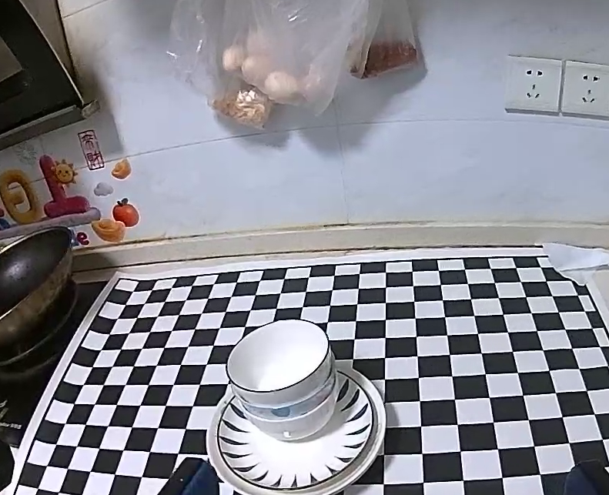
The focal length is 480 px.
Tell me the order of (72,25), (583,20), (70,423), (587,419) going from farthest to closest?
(72,25), (70,423), (583,20), (587,419)

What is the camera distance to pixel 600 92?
60.1cm

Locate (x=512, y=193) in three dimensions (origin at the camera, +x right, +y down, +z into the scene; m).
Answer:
(0.337, -0.099, 0.736)

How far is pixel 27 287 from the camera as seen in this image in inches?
33.42

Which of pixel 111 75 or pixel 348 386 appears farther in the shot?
pixel 111 75

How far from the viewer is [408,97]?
685 mm

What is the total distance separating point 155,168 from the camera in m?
0.83

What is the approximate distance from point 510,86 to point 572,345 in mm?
390

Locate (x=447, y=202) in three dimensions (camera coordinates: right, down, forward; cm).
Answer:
(23.5, -8.0, 77.1)

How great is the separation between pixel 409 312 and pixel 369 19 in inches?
16.40

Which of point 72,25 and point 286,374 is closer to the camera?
point 286,374

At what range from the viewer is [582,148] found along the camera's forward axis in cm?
66.0

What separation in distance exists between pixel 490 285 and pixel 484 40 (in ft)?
1.24

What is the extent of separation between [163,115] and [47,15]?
291mm

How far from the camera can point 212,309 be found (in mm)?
772

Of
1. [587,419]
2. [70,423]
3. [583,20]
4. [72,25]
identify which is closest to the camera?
[587,419]

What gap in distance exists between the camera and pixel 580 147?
65.9 centimetres

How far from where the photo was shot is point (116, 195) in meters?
0.88

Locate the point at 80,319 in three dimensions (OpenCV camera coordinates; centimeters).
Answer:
(-42.0, 11.4, 81.1)

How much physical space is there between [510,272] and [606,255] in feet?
0.60

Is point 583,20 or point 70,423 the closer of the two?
point 583,20

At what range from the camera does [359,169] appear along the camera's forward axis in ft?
2.52

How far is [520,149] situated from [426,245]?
232 millimetres
